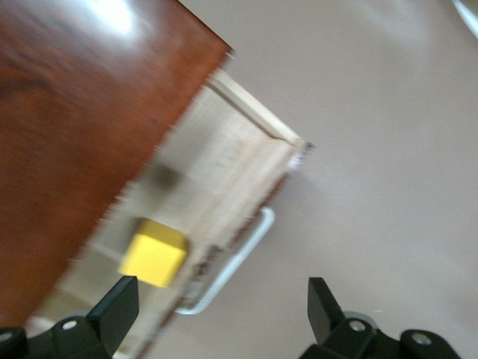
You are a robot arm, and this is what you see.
The lateral shift required before the jaws line up with the yellow block is 0.078 m to the left.
The forward offset of the yellow block from the gripper's fingertips along the tool axis is 0.136 m.
